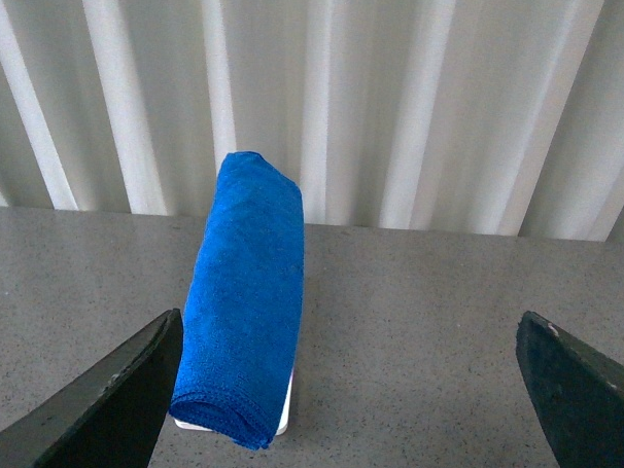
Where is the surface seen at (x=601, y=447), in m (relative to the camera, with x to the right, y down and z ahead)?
(0.054, 0.040, 0.075)

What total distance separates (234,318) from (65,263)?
1.395ft

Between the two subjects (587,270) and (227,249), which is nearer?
(227,249)

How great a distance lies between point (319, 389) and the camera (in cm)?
42.1

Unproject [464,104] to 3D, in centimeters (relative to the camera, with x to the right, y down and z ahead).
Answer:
(22.9, -19.4, 61.8)

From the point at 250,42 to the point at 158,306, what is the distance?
37.8 cm

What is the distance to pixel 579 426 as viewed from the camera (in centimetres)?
8.0

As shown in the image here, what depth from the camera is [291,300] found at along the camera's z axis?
334 mm

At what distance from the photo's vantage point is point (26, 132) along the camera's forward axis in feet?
2.178

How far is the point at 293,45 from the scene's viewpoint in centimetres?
58.5

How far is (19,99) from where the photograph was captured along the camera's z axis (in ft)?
2.021

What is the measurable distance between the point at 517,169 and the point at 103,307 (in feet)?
2.057

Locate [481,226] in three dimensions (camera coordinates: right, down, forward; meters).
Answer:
(0.297, -0.012, 0.721)

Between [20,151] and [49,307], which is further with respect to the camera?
[20,151]

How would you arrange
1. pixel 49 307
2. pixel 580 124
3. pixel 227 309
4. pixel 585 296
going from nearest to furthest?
pixel 227 309
pixel 49 307
pixel 585 296
pixel 580 124

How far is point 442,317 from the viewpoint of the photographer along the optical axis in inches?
20.72

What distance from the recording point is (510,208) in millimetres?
684

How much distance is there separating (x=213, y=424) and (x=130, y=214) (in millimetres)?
572

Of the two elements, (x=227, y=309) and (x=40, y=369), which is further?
(x=40, y=369)

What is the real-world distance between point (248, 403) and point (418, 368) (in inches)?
10.44

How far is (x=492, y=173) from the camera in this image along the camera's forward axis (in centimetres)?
66.8

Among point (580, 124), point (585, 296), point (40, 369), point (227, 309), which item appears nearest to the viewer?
point (227, 309)

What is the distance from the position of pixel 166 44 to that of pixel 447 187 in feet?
1.616
